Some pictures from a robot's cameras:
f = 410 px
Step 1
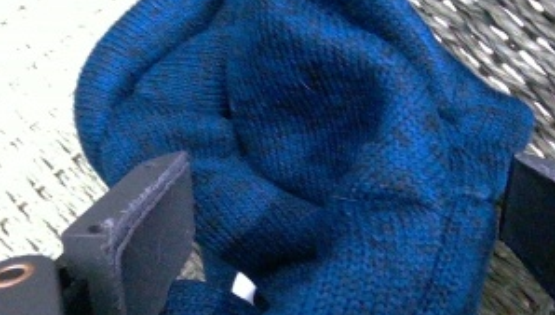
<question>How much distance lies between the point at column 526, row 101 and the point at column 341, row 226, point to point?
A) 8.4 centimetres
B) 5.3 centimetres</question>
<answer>A</answer>
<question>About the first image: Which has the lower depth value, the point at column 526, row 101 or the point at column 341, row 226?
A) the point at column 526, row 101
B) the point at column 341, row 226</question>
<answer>B</answer>
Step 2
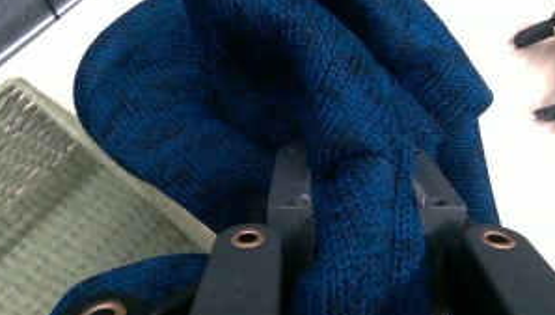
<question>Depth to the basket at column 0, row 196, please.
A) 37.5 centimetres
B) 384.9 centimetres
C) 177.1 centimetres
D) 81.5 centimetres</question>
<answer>A</answer>
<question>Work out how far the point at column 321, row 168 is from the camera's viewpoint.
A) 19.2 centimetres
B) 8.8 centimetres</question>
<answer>B</answer>
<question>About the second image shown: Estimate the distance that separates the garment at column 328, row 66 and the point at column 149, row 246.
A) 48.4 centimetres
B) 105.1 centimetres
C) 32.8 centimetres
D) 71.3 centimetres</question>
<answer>C</answer>
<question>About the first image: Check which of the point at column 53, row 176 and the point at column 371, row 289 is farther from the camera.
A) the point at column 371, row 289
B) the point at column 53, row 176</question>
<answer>B</answer>
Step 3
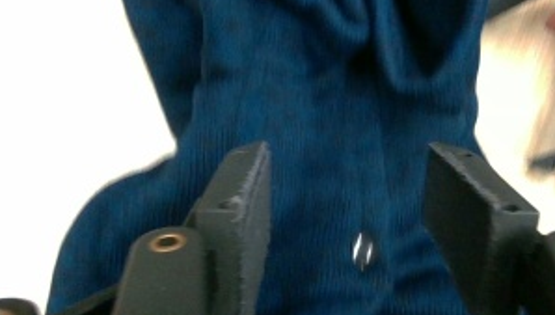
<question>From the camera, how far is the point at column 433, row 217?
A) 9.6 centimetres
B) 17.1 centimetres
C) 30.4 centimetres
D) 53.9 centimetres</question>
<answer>A</answer>
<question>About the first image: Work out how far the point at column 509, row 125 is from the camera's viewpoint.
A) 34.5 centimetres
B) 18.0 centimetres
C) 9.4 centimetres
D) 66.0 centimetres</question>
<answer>C</answer>
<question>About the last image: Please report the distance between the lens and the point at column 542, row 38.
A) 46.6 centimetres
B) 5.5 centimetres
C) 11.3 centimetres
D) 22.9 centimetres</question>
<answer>D</answer>
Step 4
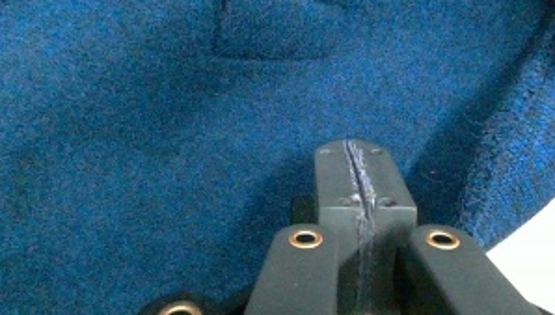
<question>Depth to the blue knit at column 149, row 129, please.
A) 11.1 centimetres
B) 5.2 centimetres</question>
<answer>A</answer>
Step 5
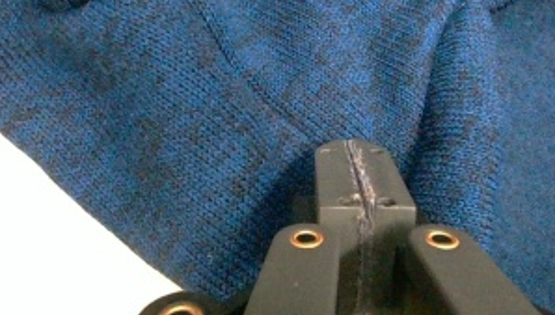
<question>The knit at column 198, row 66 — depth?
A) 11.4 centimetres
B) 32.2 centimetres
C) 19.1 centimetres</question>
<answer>A</answer>
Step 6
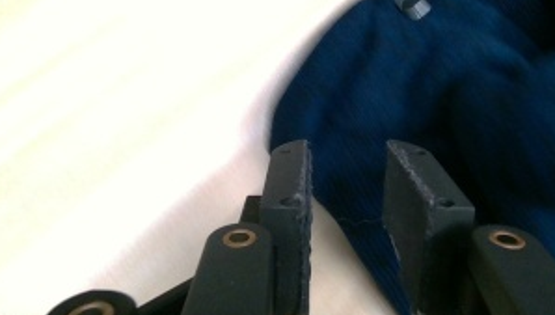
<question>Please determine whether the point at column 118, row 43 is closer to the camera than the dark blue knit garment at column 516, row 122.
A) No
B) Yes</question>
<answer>A</answer>
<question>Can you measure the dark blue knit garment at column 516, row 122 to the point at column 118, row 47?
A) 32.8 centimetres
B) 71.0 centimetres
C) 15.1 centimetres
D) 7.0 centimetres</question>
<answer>C</answer>
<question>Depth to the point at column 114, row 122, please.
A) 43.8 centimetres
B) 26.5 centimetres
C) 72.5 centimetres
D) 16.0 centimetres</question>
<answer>D</answer>
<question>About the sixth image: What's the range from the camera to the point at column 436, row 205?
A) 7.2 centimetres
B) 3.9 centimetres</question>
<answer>A</answer>
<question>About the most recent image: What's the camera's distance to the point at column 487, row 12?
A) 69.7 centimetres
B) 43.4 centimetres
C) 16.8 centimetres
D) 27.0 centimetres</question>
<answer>C</answer>
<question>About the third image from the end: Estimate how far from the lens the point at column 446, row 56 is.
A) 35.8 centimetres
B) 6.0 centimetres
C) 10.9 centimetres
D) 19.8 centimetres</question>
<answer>C</answer>
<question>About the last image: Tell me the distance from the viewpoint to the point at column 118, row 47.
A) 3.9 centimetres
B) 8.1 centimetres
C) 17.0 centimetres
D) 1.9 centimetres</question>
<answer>C</answer>
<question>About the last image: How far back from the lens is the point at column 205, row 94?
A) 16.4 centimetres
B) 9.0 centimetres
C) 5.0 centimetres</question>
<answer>A</answer>
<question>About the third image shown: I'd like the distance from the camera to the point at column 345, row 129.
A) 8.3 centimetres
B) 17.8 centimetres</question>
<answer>B</answer>
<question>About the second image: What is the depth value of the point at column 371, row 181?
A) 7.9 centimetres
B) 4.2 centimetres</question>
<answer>A</answer>
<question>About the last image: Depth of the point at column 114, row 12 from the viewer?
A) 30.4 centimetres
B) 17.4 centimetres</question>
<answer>B</answer>
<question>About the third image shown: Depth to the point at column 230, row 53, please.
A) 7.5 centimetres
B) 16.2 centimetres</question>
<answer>B</answer>
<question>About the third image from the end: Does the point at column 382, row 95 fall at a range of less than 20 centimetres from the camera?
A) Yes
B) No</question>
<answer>A</answer>
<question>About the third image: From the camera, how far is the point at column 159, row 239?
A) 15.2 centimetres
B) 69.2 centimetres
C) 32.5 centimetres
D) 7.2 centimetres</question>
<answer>D</answer>
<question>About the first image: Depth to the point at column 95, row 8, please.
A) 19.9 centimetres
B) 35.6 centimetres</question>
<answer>A</answer>
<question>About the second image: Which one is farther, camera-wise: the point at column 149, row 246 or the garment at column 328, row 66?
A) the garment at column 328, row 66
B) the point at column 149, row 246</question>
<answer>B</answer>
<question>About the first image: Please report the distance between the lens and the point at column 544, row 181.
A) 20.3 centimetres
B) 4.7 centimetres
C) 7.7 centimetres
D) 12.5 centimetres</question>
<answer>C</answer>
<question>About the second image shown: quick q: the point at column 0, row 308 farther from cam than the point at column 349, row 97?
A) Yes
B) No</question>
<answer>A</answer>
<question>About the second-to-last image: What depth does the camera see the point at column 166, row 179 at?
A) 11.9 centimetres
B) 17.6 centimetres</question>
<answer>A</answer>
